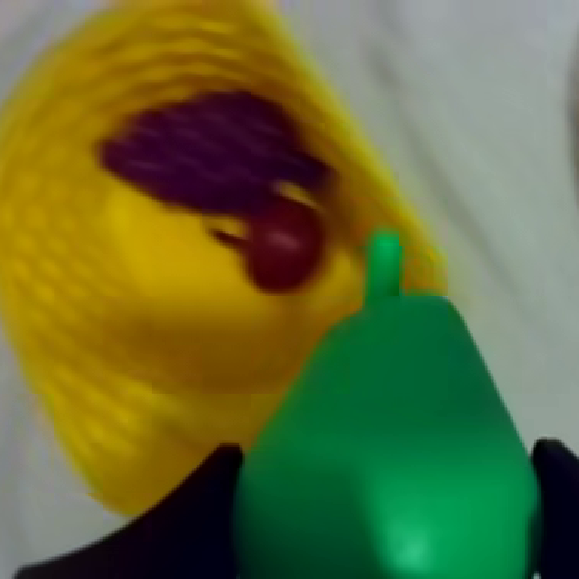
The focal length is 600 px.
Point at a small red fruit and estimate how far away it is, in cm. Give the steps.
Location: (284, 247)
Edge pixels: (247, 267), (313, 213)
Span in pixels = √((313 - 247)² + (267 - 213)²) = 85 px
Real span ≈ 4.4 cm
Depth = focal length × real span / span in pixels = 600 × 4.4 / 85 = 31.1 cm
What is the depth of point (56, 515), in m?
0.377
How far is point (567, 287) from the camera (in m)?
0.325
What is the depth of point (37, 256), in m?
0.292
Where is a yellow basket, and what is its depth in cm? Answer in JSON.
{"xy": [59, 308], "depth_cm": 29.5}
